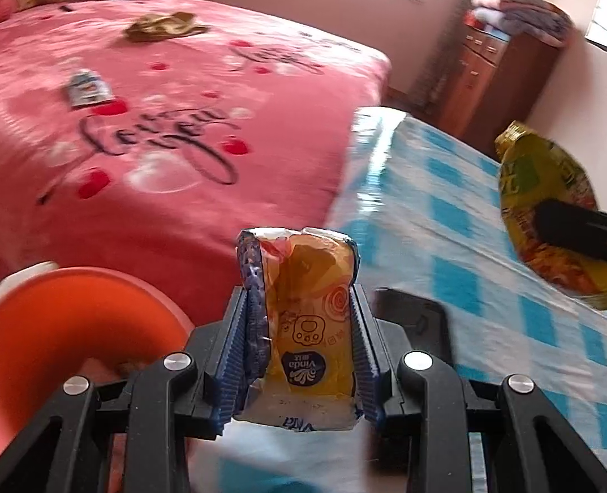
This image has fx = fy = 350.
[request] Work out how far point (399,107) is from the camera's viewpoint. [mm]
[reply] 2418 millimeters
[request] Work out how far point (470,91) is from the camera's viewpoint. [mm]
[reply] 1630 millimeters
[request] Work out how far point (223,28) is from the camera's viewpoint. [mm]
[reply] 1118 millimeters
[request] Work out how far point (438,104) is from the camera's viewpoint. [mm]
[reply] 2224 millimeters
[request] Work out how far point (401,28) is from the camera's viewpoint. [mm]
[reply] 2234 millimeters
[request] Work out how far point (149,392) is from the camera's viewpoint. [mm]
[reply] 67 millimeters
